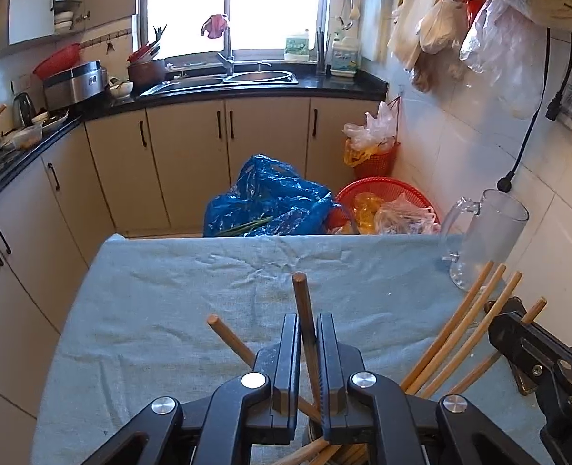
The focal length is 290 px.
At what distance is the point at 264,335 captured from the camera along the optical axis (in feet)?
1.11

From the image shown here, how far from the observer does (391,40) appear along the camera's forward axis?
2.839 feet

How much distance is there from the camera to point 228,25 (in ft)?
4.02

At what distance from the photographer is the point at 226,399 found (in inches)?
2.77

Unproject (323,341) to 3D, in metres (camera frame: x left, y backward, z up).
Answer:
(-0.013, -0.101, -0.039)

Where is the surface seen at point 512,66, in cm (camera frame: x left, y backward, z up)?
(-43.4, -37.5, 33.8)

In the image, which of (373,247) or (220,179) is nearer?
(373,247)

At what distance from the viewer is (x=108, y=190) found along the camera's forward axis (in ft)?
4.45

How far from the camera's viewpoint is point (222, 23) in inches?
46.90

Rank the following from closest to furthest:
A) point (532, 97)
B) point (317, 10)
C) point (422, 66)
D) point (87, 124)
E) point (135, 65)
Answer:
point (532, 97) → point (422, 66) → point (87, 124) → point (135, 65) → point (317, 10)

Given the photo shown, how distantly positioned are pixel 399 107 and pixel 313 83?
16.45 inches

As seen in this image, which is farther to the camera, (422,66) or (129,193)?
(129,193)

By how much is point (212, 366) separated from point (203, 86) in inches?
48.67

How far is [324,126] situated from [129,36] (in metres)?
1.34

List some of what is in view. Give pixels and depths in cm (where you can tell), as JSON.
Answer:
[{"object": "metal holder", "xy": [335, 458]}, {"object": "blue plastic bag", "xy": [268, 200], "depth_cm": 78.9}, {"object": "single dark chopstick", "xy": [302, 305]}]

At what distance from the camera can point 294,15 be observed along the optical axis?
4.630 feet

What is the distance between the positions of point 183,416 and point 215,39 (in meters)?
1.91

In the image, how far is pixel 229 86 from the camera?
1.17 m
